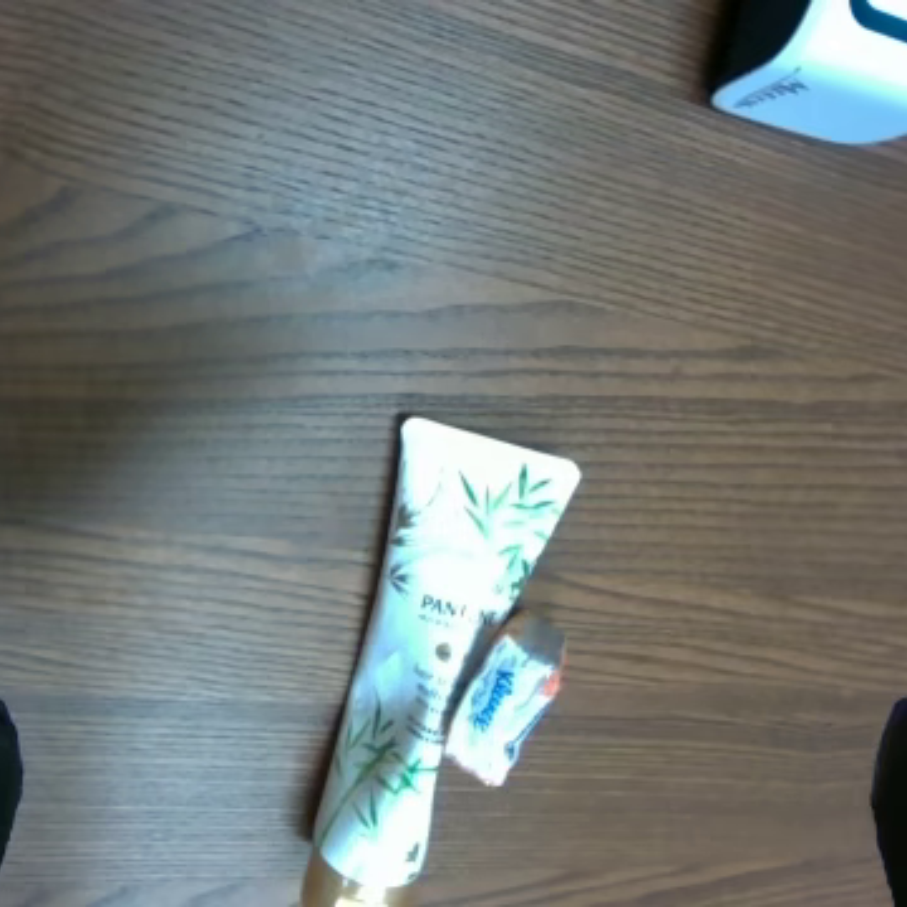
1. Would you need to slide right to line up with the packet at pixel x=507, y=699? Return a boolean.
True
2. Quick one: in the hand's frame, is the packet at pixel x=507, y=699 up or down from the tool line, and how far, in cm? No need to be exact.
Down: 16 centimetres
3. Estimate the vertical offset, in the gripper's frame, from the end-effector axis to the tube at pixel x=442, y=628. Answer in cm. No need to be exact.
Down: 13 centimetres
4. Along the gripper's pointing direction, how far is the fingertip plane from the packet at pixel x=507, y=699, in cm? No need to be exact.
~18 centimetres
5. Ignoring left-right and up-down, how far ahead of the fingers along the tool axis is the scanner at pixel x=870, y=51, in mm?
~247 millimetres
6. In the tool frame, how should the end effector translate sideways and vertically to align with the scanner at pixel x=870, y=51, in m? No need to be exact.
Right: 0.15 metres; up: 0.07 metres
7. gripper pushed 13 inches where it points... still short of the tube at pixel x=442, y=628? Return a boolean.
False
